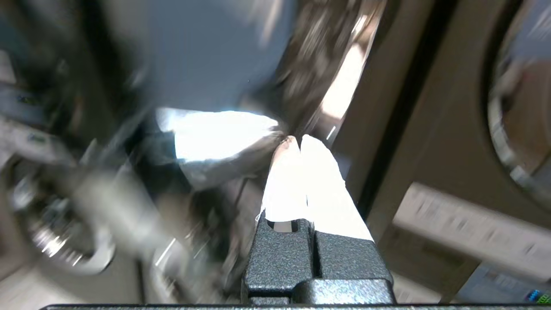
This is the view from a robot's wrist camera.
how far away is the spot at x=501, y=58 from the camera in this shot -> 405 millimetres.
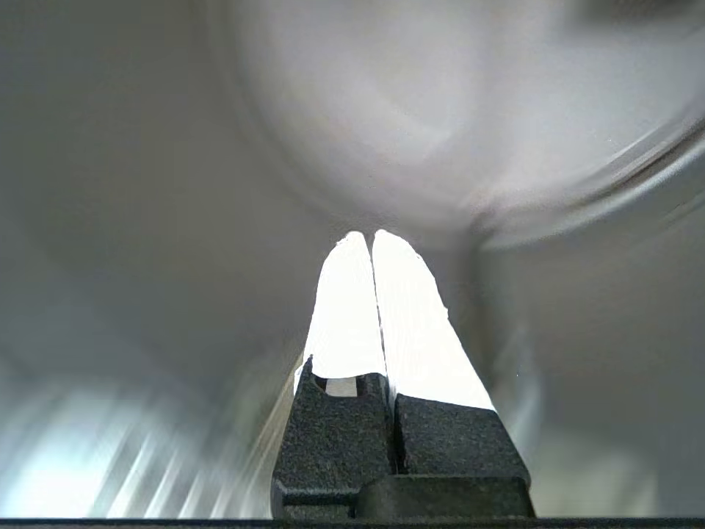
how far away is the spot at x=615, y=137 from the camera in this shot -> 630 millimetres.
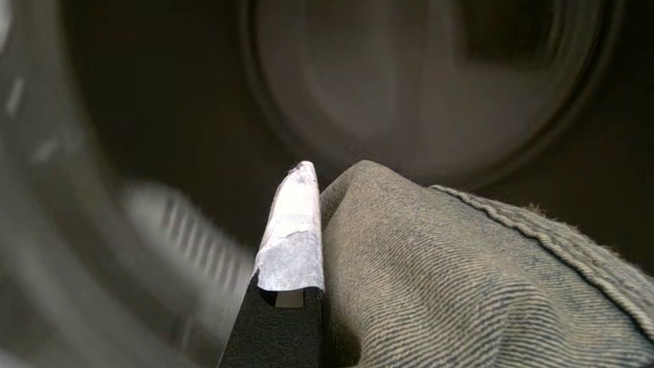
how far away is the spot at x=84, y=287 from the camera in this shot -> 289 millimetres.
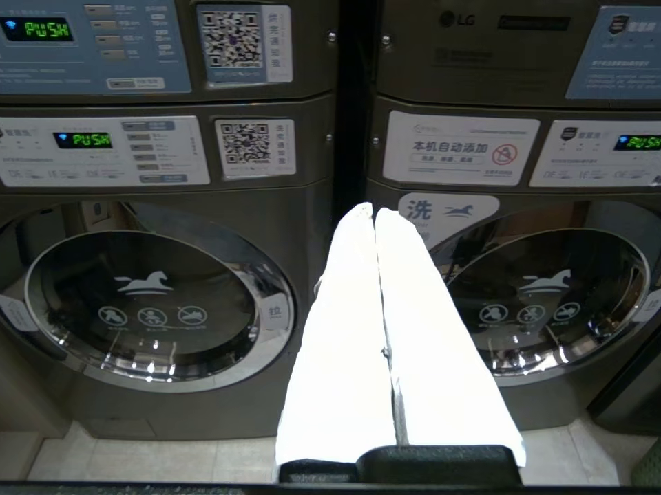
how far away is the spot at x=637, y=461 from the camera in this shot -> 1212 millimetres.
